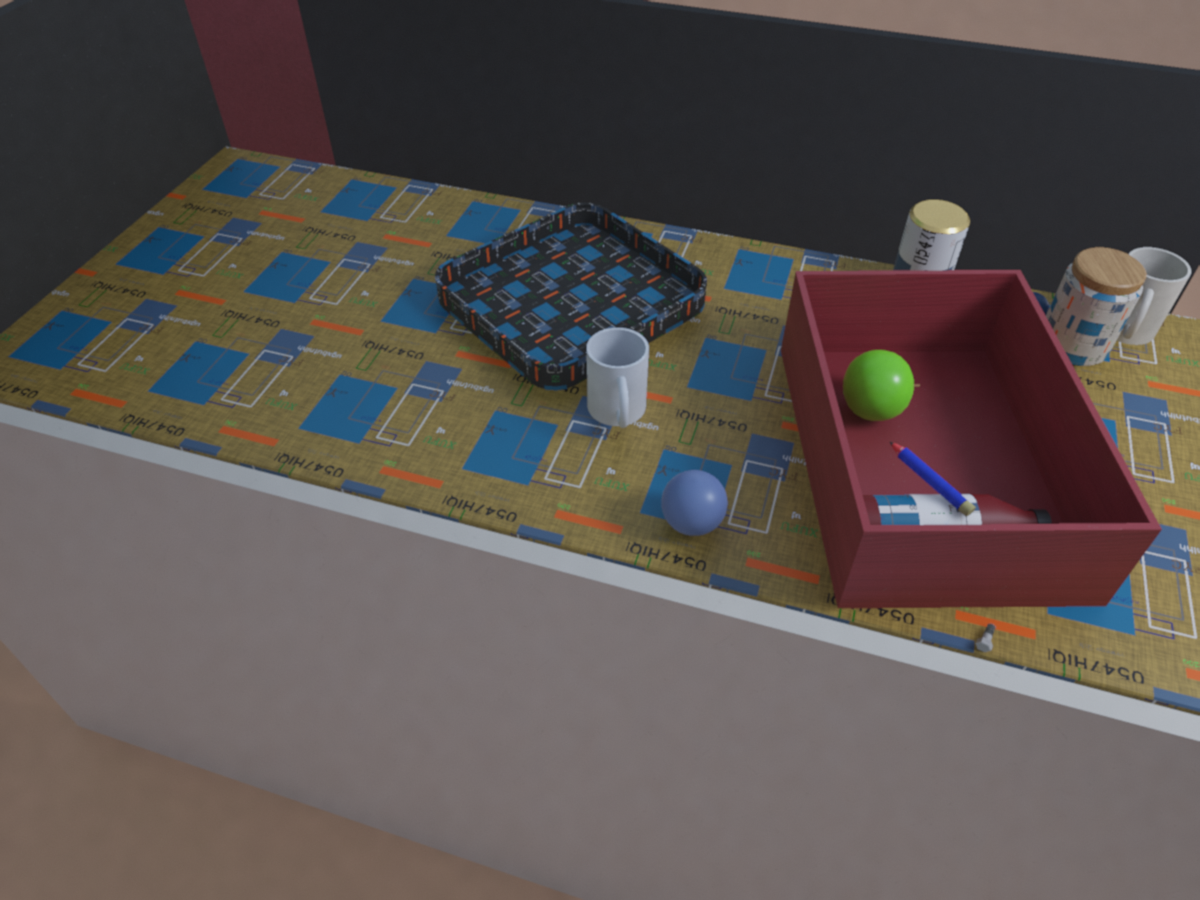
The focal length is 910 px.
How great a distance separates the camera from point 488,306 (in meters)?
1.20

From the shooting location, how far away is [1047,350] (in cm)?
97.7

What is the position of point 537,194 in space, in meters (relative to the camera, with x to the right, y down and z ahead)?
(-0.119, -0.488, 1.740)

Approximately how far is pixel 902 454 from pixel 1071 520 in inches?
7.56

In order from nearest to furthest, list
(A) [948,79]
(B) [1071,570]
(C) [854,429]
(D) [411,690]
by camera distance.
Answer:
(B) [1071,570] < (D) [411,690] < (C) [854,429] < (A) [948,79]

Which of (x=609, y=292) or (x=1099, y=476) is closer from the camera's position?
(x=1099, y=476)

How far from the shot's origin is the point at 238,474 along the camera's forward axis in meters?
0.80

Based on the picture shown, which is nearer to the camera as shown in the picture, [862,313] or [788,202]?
[862,313]

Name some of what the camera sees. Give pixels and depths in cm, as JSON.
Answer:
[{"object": "tray", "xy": [568, 290], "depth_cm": 121.8}, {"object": "marker", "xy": [934, 480], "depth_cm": 89.0}]

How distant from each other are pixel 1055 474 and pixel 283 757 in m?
1.05

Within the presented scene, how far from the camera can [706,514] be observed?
0.90 metres

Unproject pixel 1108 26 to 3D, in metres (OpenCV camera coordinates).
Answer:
(1.887, -1.572, 3.383)

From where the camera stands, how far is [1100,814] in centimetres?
73.1

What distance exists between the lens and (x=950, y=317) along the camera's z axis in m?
1.09

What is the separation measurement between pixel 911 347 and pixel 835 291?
0.14 m

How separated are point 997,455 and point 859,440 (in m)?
0.15

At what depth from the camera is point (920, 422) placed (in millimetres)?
1048

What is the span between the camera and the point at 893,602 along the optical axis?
2.863ft
